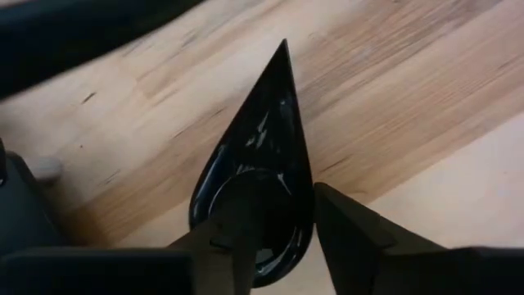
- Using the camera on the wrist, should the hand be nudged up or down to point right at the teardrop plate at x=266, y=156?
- Up
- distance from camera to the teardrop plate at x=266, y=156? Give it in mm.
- About 105 mm
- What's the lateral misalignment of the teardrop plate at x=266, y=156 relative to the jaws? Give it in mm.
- 9 mm left
